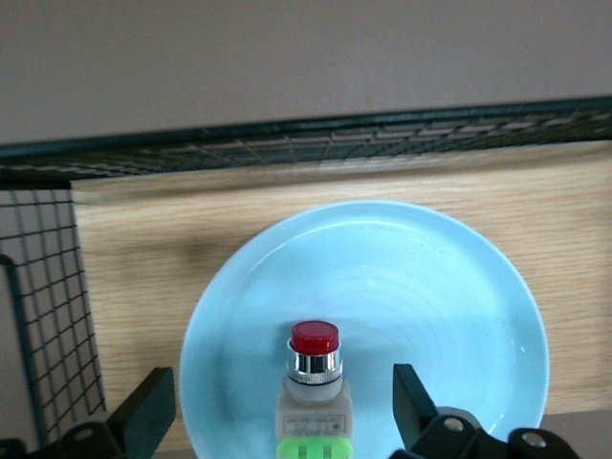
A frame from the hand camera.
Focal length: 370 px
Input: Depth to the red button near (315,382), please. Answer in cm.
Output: About 18.0 cm.
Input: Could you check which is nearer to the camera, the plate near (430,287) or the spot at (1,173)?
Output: The nearer one is the spot at (1,173).
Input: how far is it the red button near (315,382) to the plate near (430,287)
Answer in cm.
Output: I get 8.4 cm.
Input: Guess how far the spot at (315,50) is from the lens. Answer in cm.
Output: Maybe 32.3 cm.
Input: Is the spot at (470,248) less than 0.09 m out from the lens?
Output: No.
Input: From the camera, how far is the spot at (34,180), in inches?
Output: Roughly 7.1 in.
